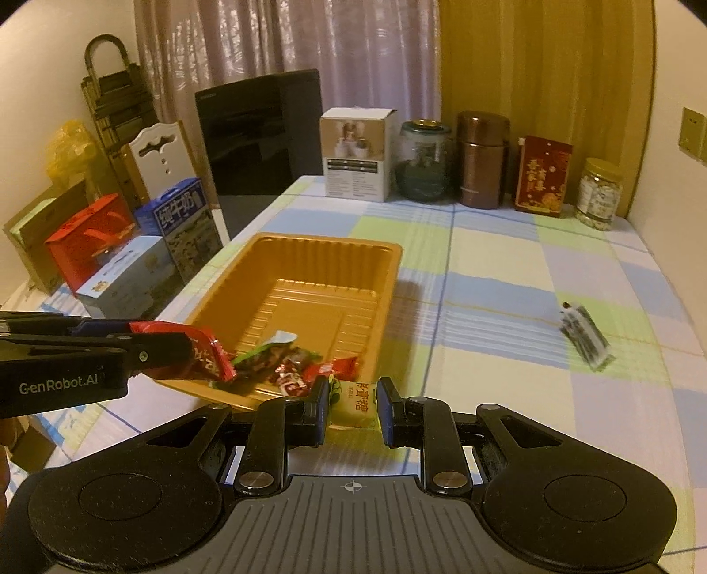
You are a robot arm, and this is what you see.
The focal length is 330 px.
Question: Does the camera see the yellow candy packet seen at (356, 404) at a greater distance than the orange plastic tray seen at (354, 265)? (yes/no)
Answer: no

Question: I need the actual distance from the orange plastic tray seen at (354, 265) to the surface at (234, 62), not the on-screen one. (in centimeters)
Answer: about 165.2 cm

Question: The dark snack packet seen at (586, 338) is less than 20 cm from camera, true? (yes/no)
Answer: no

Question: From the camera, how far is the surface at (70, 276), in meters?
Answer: about 0.853 m

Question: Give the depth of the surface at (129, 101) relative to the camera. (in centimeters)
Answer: about 148.6 cm

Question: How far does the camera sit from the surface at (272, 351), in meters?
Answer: about 0.349 m

